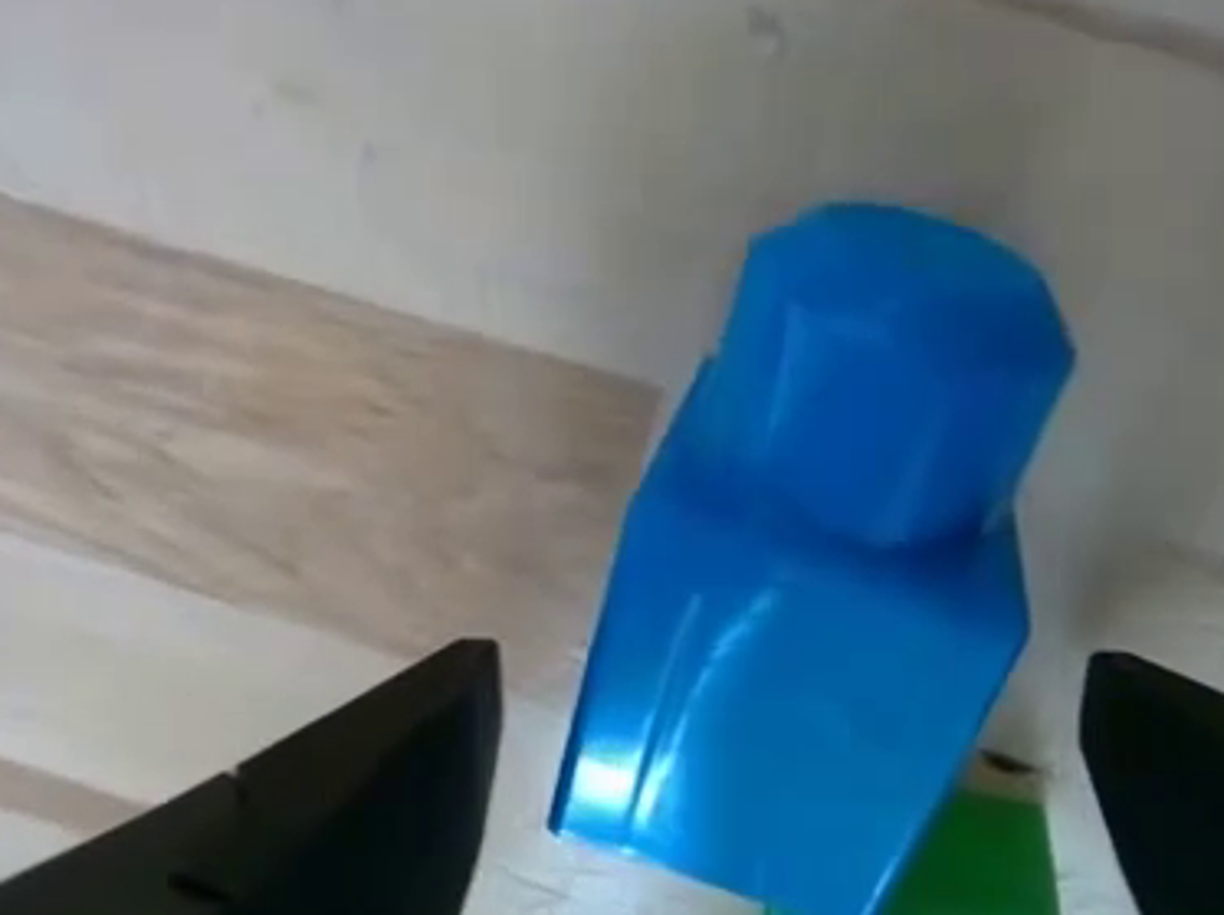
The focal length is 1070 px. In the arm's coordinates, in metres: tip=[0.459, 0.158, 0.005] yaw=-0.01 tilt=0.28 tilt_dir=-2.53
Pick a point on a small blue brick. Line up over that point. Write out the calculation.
Small blue brick: at (828, 569)
Where the gripper would land: (795, 687)
Offset right in the picture ≈ 0.004 m
Offset up in the picture ≈ 0.028 m
Picture right, in the arm's axes = (cos(yaw), sin(yaw)) = (cos(-0.01), sin(-0.01)) = (1.000, -0.010)
Picture up, in the arm's axes = (-sin(yaw), cos(yaw)) = (0.010, 1.000)
Move = offset right · picture right + offset up · picture up = 0.004 · (1.000, -0.010) + 0.028 · (0.010, 1.000) = (0.004, 0.028) m
Goal = tip + move = (0.459, 0.158) + (0.004, 0.028) = (0.463, 0.186) m
Length of the move = √(0.004² + 0.028²) = 0.028 m
Lined up already (within 0.02 m)? 0.028 ≥ 0.02, so no
